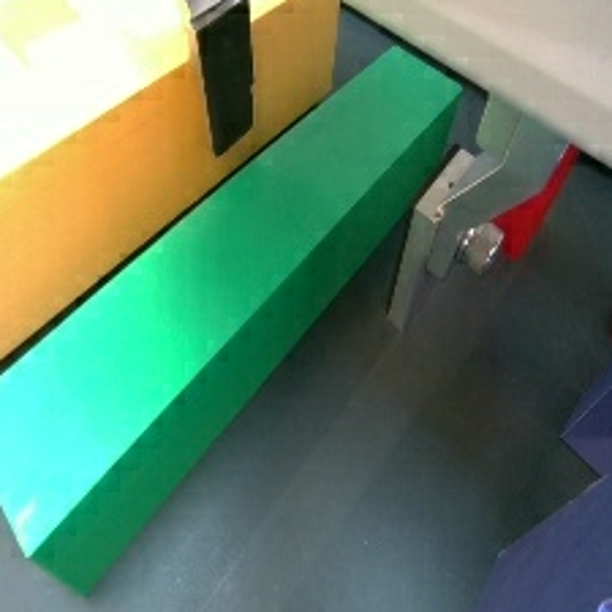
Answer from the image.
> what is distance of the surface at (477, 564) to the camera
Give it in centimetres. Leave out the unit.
13.2
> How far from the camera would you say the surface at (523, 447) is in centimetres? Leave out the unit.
15.2
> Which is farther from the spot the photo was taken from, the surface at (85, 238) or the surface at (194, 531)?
surface at (85, 238)
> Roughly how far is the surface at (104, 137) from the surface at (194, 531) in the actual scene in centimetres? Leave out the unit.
10.1
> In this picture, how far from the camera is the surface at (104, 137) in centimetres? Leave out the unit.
13.8
